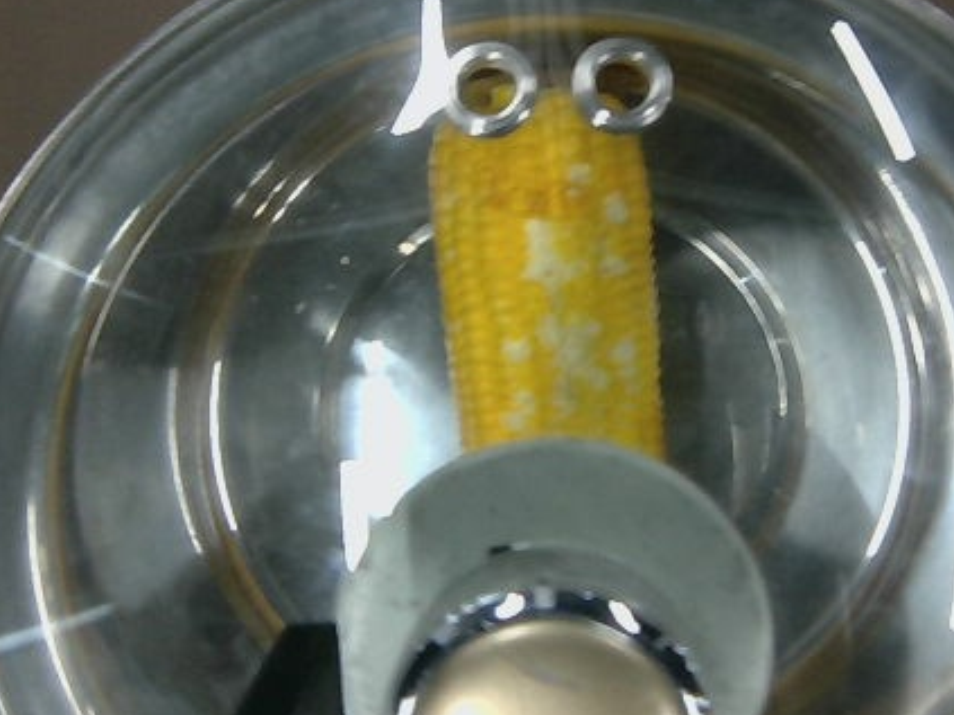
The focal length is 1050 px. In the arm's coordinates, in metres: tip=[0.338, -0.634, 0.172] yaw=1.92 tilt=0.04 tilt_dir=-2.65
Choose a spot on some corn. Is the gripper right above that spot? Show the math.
Corn: at (542, 204)
Spot straight below the gripper: (652, 637)
Offset right in the image ≈ -0.018 m
Offset up in the image ≈ 0.065 m
Image right, in the arm's axes = (cos(yaw), sin(yaw)) = (cos(1.92), sin(1.92)) = (-0.342, 0.940)
Image up, in the arm's axes = (-sin(yaw), cos(yaw)) = (-0.940, -0.342)
Move = offset right × image right + offset up × image up = -0.018 × (-0.342, 0.940) + 0.065 × (-0.940, -0.342) = (-0.055, -0.039) m
Goal = tip + move = (0.338, -0.634) + (-0.055, -0.039) = (0.283, -0.673) m
Length of the move = √((-0.055)² + (-0.039)²) = 0.067 m
Lined up (within 0.02 m)? 0.067 ≥ 0.02, so no
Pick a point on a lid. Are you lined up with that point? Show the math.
Lid: at (923, 389)
Spot straight below the gripper: (652, 637)
Offset right in the image ≈ 0.079 m
Offset up in the image ≈ 0.013 m
Image right, in the arm's axes = (cos(yaw), sin(yaw)) = (cos(1.92), sin(1.92)) = (-0.342, 0.940)
Image up, in the arm's axes = (-sin(yaw), cos(yaw)) = (-0.940, -0.342)
Move = offset right × image right + offset up × image up = 0.079 × (-0.342, 0.940) + 0.013 × (-0.940, -0.342) = (-0.039, 0.070) m
Goal = tip + move = (0.338, -0.634) + (-0.039, 0.070) = (0.299, -0.564) m
Length of the move = √((-0.039)² + 0.070²) = 0.080 m
Lined up (within 0.02 m)? 0.080 ≥ 0.02, so no
